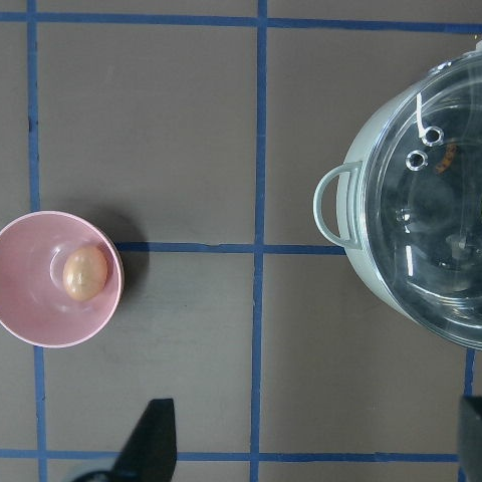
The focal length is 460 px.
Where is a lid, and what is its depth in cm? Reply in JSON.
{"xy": [456, 231], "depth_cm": 46.0}
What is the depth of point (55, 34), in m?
0.484
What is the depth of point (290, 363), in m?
0.518
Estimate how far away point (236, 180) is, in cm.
50.0
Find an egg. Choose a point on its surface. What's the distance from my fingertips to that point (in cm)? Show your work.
Where the fingertips would meet: at (313, 409), depth ≈ 16.0 cm
Egg: at (85, 273), depth ≈ 47.0 cm
Ahead = object depth − fingertip depth = 47.0 − 16.0 = 31.0 cm
Right of the fingertips ≈ -20.8 cm
Down from the fingertips ≈ -2.5 cm
Total distance = √(ahead² + right² + down²) = √(31.0² + (-20.8)² + (-2.5)²) = 37.4 cm
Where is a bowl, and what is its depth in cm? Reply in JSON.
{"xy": [25, 306], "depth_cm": 47.7}
